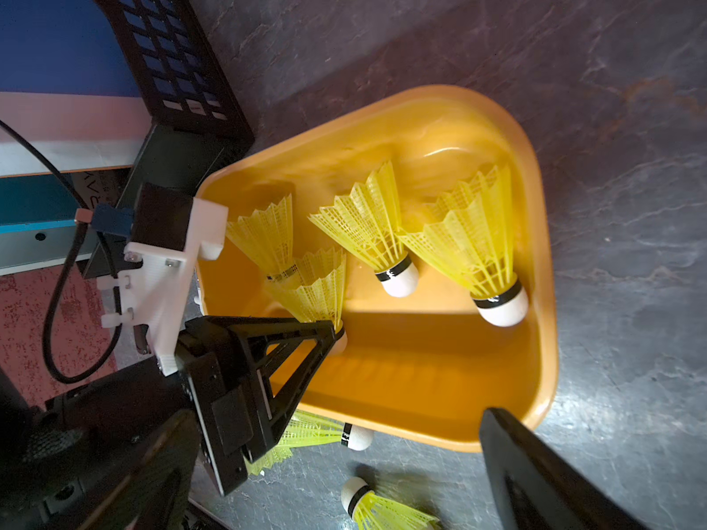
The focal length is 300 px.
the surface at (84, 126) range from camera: 20.2 centimetres
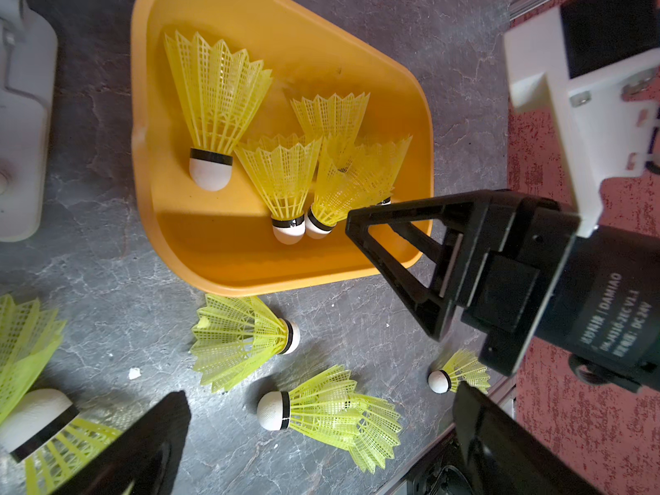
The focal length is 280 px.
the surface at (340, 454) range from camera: 29.8 centimetres
